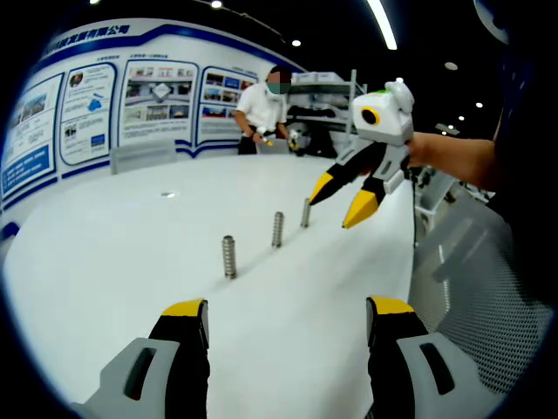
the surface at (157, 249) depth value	24 cm.
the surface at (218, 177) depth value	66 cm.
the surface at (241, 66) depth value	195 cm.
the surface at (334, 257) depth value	29 cm.
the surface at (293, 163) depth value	117 cm.
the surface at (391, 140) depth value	19 cm.
